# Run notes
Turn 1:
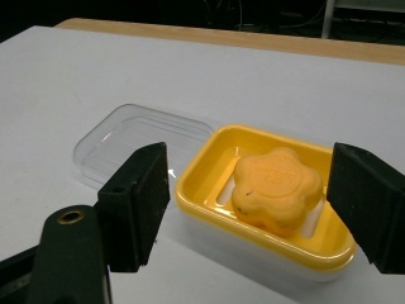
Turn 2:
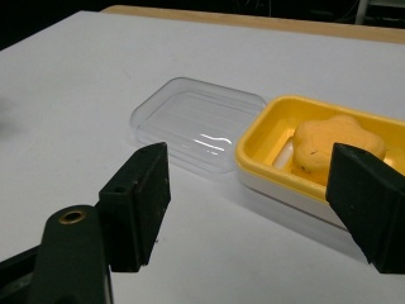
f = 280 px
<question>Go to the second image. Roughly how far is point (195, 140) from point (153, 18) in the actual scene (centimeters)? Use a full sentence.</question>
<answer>The distance separating point (195, 140) and point (153, 18) is roughly 37.1 centimetres.</answer>
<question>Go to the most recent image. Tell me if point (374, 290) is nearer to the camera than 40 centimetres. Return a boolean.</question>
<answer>True</answer>
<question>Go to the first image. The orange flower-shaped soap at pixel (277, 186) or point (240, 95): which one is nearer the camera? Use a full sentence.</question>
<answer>Comparing how far the orange flower-shaped soap at pixel (277, 186) and point (240, 95) are from the camera, the nearer is the orange flower-shaped soap at pixel (277, 186).</answer>
